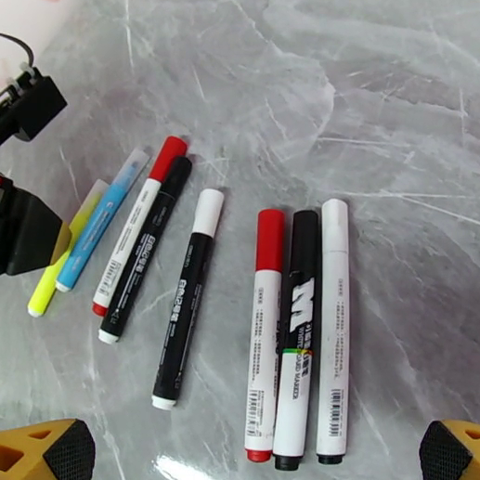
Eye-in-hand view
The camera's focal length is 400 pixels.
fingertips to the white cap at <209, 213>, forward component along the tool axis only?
0.182 meters.

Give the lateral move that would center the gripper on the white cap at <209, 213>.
0.032 meters left.

